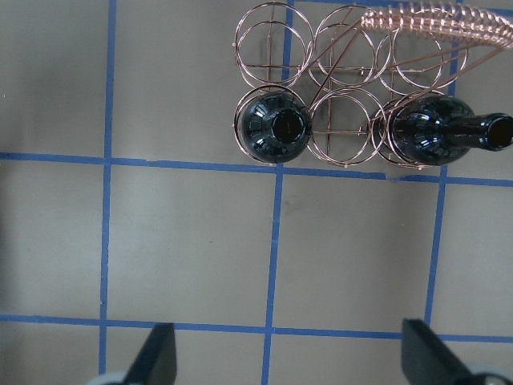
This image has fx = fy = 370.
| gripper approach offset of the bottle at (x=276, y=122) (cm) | 12.0 |
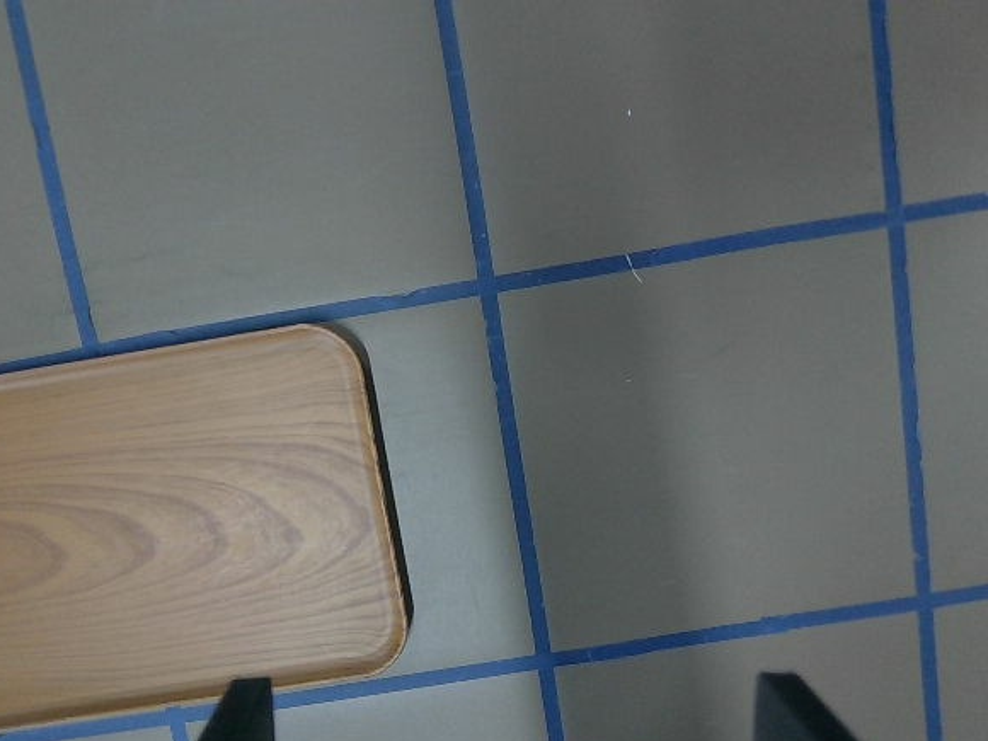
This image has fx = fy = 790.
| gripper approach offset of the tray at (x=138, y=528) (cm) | 32.6 |
